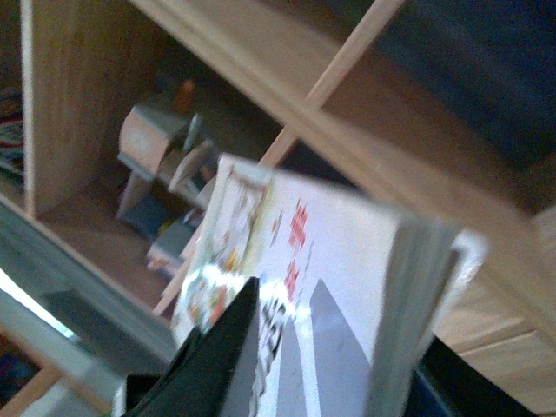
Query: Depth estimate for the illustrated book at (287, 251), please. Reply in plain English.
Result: The range from the camera to the illustrated book at (287, 251) is 12 cm.
